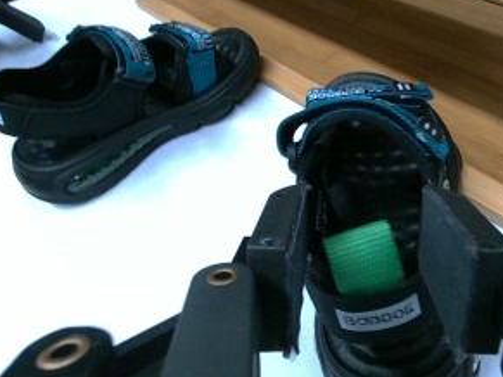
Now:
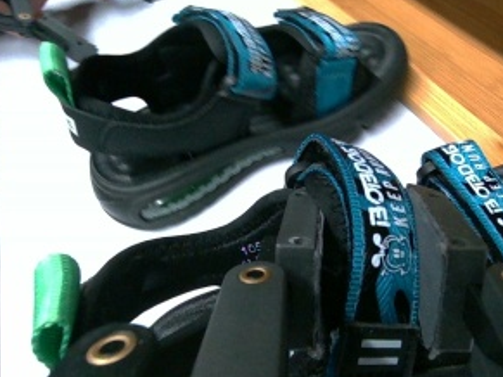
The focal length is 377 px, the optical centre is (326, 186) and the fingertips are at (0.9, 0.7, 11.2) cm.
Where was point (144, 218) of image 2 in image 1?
[69, 192]
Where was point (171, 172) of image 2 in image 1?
[86, 151]
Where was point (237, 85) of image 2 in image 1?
[126, 72]
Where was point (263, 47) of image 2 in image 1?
[141, 46]
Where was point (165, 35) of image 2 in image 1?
[63, 50]
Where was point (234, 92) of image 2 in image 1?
[124, 78]
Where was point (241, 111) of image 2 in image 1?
[133, 94]
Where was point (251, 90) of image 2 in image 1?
[137, 75]
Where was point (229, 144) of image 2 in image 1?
[129, 124]
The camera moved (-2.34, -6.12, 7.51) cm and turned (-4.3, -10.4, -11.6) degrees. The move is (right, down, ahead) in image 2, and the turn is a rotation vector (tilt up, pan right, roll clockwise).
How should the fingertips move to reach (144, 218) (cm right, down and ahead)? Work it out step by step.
Same point in image 1: (69, 192)
Lens distortion: small
With the camera's turn undone = (69, 192) rotated by (4.3, 10.4, 11.6) degrees = (164, 124)
Disparity in y = 124 - 218 = -94 px
Pixels from centre = 124 - 186 = -62 px
Depth = (focal length · move down - pixels from centre · move ahead) / disparity = (377 · (-6.12) - (-62) · 7.51) / (-94) = (-2307.24 - (-465.62)) / (-94) = -1841.62 / (-94) = 19.6 cm
Right of the camera = (x - centre x) · depth / focal length = (144 - 326) · 19.6 / 377 = -9.5 cm
Down from the camera = (y - centre y) · depth / focal length = (218 - 186) · 19.6 / 377 = 1.7 cm
From the fingertips = (right, down, depth) - fingertips = (-9.5, 1.7, 19.6) - (0.9, 0.7, 11.2) = (-10.4, 1.0, 8.4) cm
If I closed now, would that point be between the fingertips? no
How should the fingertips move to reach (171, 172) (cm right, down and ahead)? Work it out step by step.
Same point in image 1: (86, 151)
Lens distortion: small
With the camera's turn undone = (86, 151) rotated by (4.3, 10.4, 11.6) degrees = (184, 89)
Disparity in y = 89 - 172 = -83 px
Pixels from centre = 89 - 186 = -97 px
Depth = (focal length · move down - pixels from centre · move ahead) / disparity = (377 · (-6.12) - (-97) · 7.51) / (-83) = (-2307.24 - (-728.47)) / (-83) = -1578.77 / (-83) = 19.0 cm
Right of the camera = (x - centre x) · depth / focal length = (171 - 326) · 19.0 / 377 = -7.8 cm
Down from the camera = (y - centre y) · depth / focal length = (172 - 186) · 19.0 / 377 = -0.7 cm
From the fingertips = (right, down, depth) - fingertips = (-7.8, -0.7, 19.0) - (0.9, 0.7, 11.2) = (-8.7, -1.4, 7.8) cm
If I closed now, would that point be between the fingertips? no
